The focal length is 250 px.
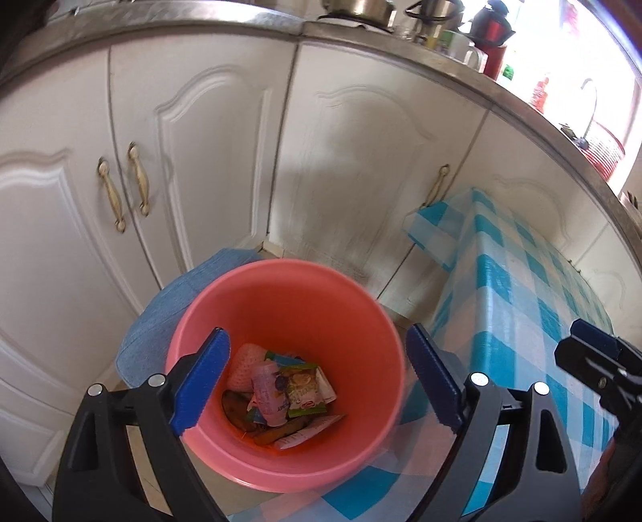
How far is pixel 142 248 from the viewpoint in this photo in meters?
0.365

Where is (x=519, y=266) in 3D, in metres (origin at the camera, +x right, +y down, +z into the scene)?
(0.267, 0.005, 0.244)

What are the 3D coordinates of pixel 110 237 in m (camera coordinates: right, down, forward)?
(-0.325, -0.040, 0.286)

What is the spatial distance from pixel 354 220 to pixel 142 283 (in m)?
0.519

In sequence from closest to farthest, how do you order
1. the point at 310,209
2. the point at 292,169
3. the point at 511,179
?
1. the point at 511,179
2. the point at 292,169
3. the point at 310,209

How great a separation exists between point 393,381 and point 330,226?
51.7 cm

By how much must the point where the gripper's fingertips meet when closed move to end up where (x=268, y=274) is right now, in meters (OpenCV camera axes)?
(-0.051, -0.022, 0.129)

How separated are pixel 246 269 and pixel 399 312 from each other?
627 mm

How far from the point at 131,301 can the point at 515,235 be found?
717 millimetres

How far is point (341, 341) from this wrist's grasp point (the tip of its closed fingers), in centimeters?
18.9

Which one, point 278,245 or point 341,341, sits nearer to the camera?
point 341,341

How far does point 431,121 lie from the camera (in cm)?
38.6

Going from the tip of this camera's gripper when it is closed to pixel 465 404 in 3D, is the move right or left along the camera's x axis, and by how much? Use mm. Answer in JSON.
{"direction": "right", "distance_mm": 50}

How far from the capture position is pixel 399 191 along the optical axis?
51.5cm

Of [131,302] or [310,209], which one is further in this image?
[310,209]

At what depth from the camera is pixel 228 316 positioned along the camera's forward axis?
0.259 m

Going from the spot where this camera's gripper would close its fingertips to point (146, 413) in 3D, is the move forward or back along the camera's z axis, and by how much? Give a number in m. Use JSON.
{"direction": "back", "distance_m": 0.081}

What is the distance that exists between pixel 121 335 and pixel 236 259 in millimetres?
372

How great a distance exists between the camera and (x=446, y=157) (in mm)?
414

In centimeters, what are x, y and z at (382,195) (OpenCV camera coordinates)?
(15.2, -15.6, 54.2)

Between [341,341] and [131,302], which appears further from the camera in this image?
[131,302]

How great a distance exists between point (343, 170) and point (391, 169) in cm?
11.7

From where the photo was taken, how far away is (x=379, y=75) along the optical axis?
37.2 cm

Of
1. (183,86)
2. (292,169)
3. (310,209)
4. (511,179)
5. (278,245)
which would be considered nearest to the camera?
(183,86)

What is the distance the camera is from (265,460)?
0.162m

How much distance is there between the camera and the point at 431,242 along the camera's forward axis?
0.498m

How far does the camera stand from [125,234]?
313 millimetres
